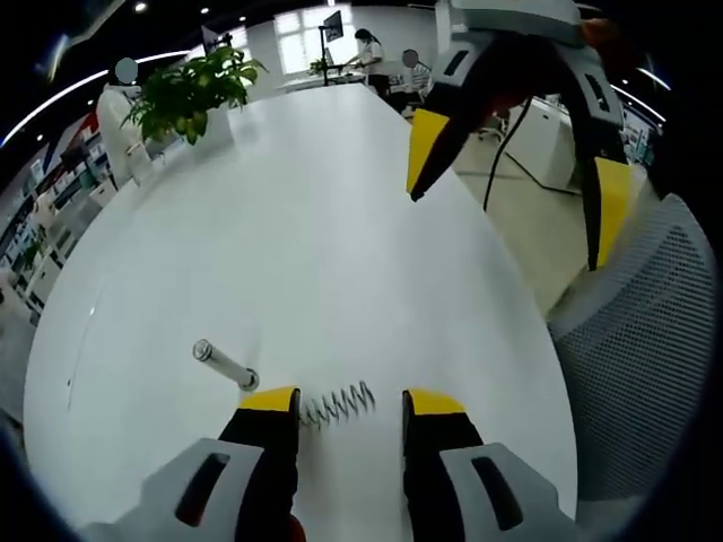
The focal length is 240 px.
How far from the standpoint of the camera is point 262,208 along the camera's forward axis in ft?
0.904

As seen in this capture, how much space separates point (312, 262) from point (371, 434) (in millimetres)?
147

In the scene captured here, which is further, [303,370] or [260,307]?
[260,307]

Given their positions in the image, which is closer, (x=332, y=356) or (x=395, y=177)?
(x=332, y=356)

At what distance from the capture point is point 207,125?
1.427 feet

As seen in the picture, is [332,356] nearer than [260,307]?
Yes

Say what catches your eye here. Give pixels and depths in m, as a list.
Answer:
- small coil spring (338,403): 0.136 m

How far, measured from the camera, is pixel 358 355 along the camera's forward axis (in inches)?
6.13

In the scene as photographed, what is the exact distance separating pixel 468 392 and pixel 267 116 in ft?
3.191

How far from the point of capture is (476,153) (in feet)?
7.019

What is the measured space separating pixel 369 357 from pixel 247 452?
0.108m

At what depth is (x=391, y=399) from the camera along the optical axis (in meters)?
0.135

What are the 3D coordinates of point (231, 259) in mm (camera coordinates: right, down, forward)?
(-129, -23, 224)

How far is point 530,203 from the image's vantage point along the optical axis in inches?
60.63

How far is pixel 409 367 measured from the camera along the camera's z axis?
147 millimetres

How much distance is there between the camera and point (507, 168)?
6.264 feet

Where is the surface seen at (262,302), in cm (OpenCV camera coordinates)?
(-7.7, 1.7, 18.8)

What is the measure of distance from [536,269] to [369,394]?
1.493 m
